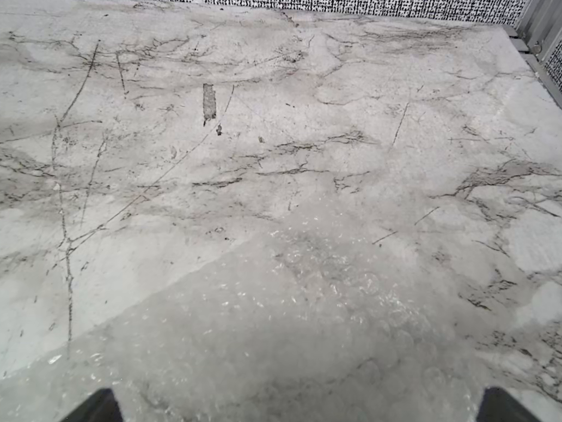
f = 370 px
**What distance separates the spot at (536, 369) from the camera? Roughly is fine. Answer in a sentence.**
I'd say 7in.

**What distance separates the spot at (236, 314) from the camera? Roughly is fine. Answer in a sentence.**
I'd say 7in.

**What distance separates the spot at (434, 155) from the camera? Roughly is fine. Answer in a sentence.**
I'd say 10in.

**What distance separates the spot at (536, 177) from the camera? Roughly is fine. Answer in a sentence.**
I'd say 10in.

